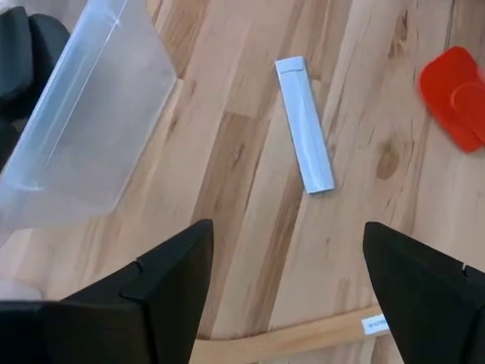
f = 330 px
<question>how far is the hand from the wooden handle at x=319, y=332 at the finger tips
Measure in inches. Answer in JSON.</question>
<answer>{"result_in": 7.7}</answer>
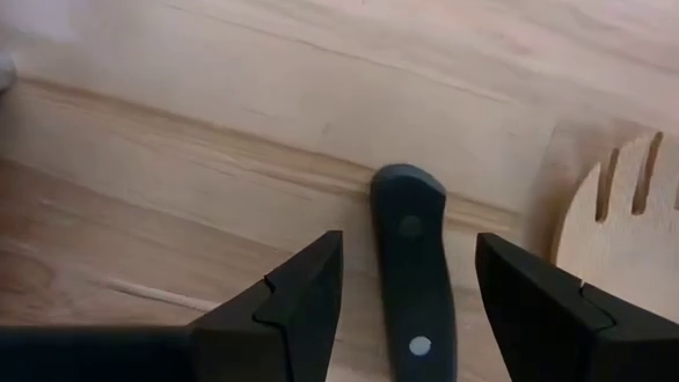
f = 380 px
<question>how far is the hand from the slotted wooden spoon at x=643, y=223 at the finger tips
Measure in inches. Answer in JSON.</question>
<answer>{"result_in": 3.3}</answer>
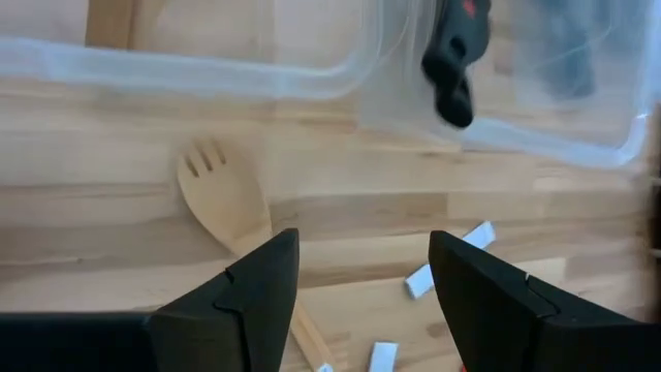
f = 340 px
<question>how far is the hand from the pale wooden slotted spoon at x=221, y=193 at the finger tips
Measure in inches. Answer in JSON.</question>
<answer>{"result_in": 8.1}</answer>
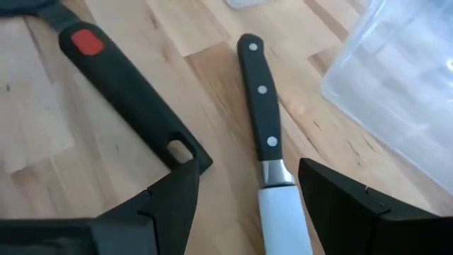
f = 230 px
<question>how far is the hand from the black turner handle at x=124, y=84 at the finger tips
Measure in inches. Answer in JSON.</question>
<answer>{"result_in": 3.5}</answer>
